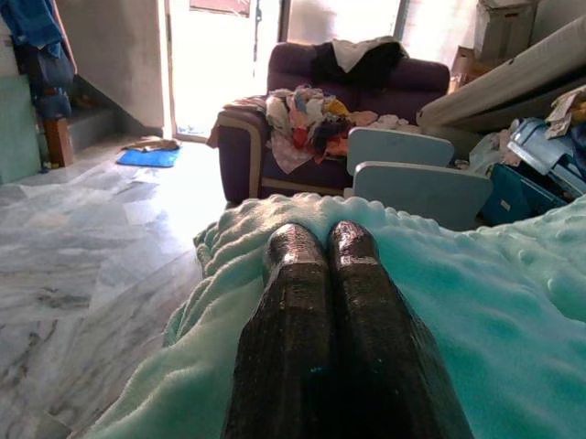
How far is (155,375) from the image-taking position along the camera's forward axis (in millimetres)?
86

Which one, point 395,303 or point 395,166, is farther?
point 395,166

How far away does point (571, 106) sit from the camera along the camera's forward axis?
97.3 cm

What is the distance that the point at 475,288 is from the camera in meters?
0.113

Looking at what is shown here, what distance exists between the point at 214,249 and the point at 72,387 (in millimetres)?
1106

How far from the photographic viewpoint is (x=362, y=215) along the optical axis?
128 millimetres

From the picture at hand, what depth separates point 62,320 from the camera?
3.895 ft

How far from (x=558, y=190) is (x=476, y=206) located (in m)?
0.186

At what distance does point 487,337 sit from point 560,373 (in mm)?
18

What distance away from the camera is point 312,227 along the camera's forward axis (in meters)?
0.108

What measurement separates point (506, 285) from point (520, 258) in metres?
0.049

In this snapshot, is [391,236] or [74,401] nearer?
[391,236]

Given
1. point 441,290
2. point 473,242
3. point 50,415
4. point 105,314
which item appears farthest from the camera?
point 105,314

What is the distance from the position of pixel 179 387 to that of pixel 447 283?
0.262 feet

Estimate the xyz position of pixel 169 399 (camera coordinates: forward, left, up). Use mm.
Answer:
(77, 27, -37)

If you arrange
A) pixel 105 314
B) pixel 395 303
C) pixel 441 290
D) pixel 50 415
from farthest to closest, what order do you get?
1. pixel 105 314
2. pixel 50 415
3. pixel 441 290
4. pixel 395 303

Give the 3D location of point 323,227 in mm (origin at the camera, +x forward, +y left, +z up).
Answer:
(110, -8, -2)

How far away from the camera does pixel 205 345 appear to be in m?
0.090

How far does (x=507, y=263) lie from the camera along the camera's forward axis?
15.4 cm

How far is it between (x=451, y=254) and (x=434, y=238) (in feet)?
0.038

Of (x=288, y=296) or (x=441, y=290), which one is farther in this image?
(x=441, y=290)

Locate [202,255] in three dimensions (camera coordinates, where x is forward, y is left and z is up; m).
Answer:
(0.156, 0.040, -0.014)

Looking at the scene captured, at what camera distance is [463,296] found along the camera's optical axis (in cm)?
11.0
